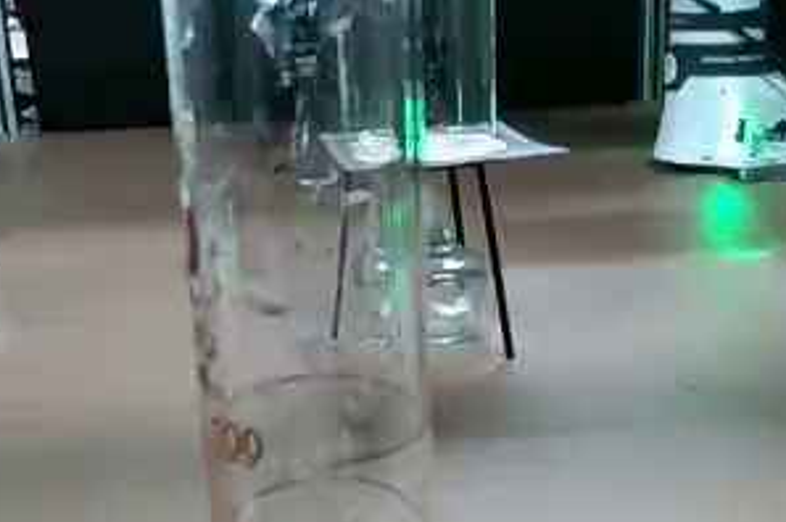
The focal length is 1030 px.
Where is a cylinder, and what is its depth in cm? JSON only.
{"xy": [288, 38], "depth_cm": 11.6}
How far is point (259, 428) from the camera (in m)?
0.129
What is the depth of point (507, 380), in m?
0.616
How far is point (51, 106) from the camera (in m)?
1.748
